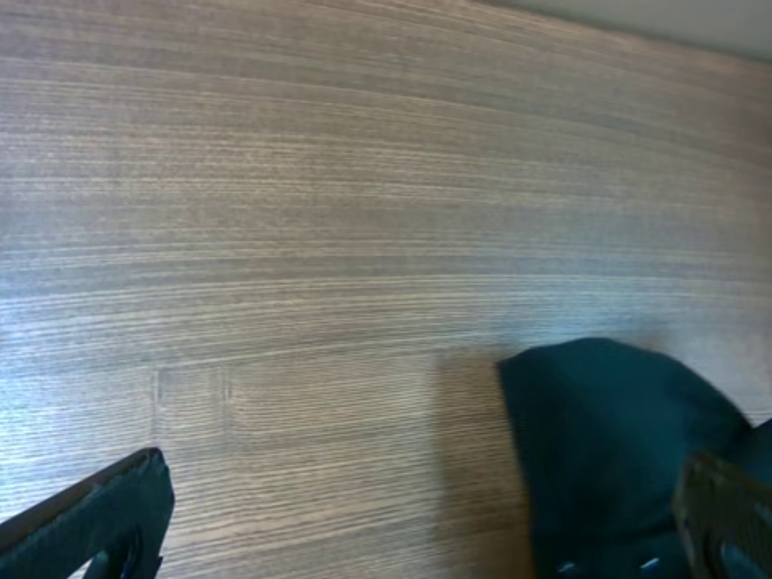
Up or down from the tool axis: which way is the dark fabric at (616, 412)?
down
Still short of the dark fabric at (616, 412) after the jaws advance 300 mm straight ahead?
no
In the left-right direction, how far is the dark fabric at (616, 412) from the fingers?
right 114 mm
